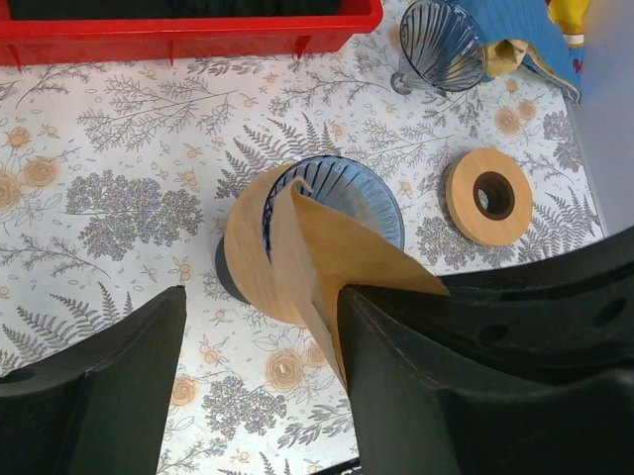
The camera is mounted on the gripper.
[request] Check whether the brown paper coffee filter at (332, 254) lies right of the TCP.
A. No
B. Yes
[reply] B.
